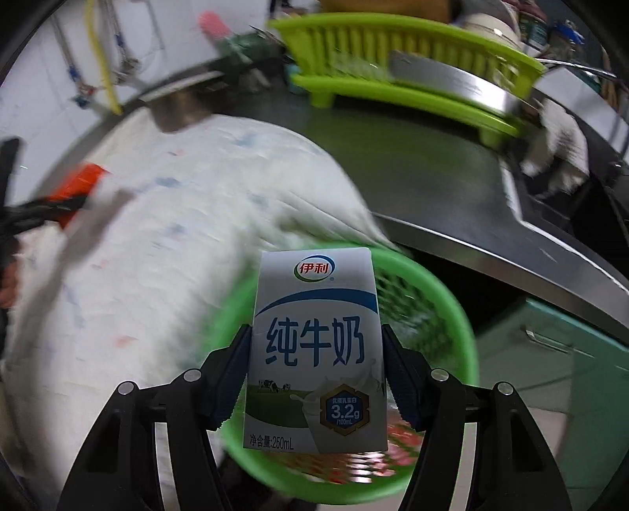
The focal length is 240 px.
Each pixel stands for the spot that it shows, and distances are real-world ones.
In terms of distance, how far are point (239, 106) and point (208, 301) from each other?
1.438 feet

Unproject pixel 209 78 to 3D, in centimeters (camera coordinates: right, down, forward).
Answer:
(-19.8, -36.1, 32.4)

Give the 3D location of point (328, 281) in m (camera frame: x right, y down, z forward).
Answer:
(0.008, 0.007, 0.121)

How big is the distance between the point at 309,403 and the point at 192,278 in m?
0.149

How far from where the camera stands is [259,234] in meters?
0.237

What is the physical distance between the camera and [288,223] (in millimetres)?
254

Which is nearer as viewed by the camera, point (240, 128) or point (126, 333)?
point (126, 333)

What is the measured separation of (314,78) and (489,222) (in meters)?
0.331

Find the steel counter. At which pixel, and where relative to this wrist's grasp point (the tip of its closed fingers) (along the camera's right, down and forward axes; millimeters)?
[432,168], offset (140, -153, 115)

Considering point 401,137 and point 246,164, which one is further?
point 401,137

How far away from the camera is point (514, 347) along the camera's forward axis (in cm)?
27.4

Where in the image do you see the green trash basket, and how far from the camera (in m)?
[451, 307], 0.219 m

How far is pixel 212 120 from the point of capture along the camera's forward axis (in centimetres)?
37.8

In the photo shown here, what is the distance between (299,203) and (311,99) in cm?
26.4

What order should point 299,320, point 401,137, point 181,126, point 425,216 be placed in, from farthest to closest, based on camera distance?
point 181,126 > point 401,137 > point 425,216 > point 299,320

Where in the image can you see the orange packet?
[80,186]

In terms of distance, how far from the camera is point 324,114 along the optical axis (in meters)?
0.341

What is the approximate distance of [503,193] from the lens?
0.715 ft

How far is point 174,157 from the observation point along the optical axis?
0.308 meters

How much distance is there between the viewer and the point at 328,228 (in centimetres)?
24.3
